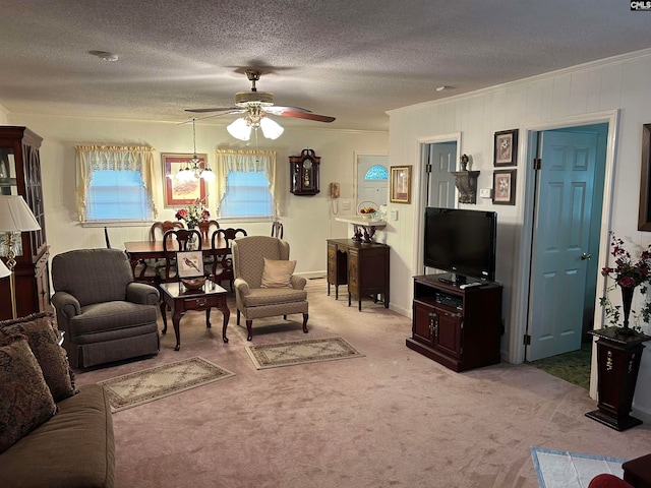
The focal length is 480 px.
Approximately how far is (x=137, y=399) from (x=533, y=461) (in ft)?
8.94

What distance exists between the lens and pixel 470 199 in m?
4.66

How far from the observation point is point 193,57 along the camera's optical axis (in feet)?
11.0

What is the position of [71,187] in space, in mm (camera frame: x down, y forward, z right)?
(-761, 6523, -3423)

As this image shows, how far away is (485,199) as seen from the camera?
14.9ft

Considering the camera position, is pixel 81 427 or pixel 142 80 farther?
pixel 142 80

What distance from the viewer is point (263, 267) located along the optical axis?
5.38 m

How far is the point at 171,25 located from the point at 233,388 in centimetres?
260

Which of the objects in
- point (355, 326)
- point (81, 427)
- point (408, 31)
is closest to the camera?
point (81, 427)

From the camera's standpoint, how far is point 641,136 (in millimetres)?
3234

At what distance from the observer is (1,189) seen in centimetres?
428

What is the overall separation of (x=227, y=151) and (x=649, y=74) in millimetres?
5456

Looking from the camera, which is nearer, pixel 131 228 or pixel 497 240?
pixel 497 240

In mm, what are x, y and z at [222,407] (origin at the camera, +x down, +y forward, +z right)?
(1179, 3492, -745)

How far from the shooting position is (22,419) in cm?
221

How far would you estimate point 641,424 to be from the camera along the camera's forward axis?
10.7ft

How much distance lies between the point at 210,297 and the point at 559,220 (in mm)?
3309

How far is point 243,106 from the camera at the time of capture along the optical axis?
3799 millimetres

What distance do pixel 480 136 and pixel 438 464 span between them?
3009 mm

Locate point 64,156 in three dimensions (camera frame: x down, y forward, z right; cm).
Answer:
(-117, 645, -348)

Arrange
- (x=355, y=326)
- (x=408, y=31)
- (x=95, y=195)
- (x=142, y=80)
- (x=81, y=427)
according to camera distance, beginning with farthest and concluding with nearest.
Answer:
(x=95, y=195)
(x=355, y=326)
(x=142, y=80)
(x=408, y=31)
(x=81, y=427)

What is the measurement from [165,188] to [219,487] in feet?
17.0
